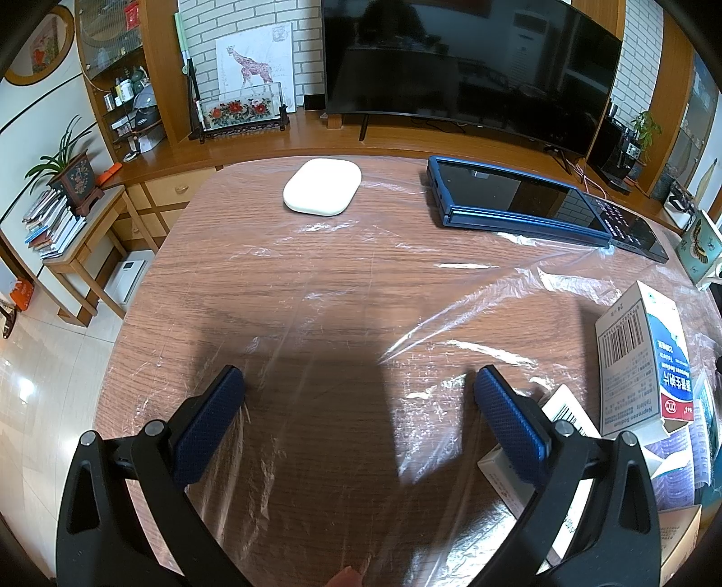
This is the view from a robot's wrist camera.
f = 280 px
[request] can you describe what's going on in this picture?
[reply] a gripper with two dark jaws is held over a table in what looks like a living room. there's a rounded white object, a dark blue device and some boxes on the table. behind it are a tv, wooden cabinets and a small stand with a potted plant and a stack of books or papers.
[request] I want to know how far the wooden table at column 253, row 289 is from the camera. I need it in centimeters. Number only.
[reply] 13.8
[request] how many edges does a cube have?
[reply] 12 edges
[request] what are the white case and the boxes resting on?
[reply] they're on a wood-grain table covered with a clear plastic sheet.
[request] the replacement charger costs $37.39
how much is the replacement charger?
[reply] $37.39
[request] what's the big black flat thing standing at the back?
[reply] a tv
